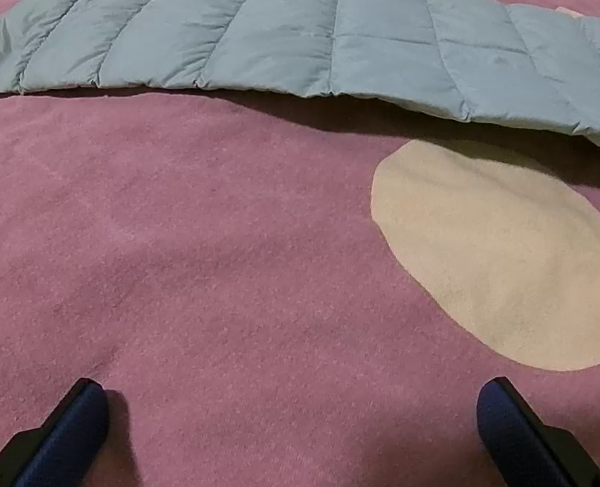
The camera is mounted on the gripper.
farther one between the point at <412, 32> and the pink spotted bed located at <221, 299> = point at <412, 32>
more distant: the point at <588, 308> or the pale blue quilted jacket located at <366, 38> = pale blue quilted jacket located at <366, 38>
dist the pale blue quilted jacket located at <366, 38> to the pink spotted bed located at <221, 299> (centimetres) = 15
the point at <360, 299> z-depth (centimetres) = 12
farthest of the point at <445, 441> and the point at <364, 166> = point at <364, 166>
